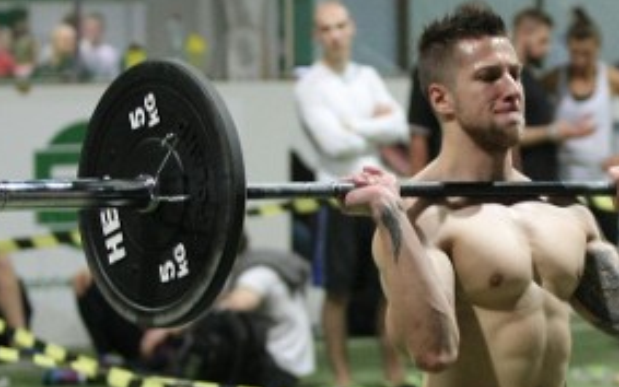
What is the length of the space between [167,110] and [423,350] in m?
0.76

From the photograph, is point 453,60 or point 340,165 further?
point 340,165

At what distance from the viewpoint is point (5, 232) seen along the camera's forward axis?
1427cm

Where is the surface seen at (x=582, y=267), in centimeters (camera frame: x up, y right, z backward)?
(-16, 60, -538)

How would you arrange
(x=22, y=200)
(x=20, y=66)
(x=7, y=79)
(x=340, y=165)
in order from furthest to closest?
(x=20, y=66)
(x=7, y=79)
(x=340, y=165)
(x=22, y=200)

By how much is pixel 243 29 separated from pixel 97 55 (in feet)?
10.3

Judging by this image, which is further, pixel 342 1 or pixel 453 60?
pixel 342 1

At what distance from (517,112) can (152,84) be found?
0.78m

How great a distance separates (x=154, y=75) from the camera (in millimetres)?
5237

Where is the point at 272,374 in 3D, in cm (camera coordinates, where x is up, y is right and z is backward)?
(-95, -19, -1285)

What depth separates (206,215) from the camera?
5093 mm

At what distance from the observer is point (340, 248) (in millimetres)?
12621

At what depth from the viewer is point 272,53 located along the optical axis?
52.8 ft

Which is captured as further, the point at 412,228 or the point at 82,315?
the point at 82,315

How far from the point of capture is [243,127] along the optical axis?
591 inches

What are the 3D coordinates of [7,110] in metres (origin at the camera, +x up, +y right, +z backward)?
(0.48, -1.75, -14.45)

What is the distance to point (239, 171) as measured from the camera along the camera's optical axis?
5.02 meters

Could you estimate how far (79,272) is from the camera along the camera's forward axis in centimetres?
1400

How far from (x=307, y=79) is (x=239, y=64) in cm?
345

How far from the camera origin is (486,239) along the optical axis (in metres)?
5.24

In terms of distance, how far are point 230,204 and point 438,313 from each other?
47cm

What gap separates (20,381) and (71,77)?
2307 mm

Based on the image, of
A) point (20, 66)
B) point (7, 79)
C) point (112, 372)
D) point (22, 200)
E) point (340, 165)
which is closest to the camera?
point (22, 200)
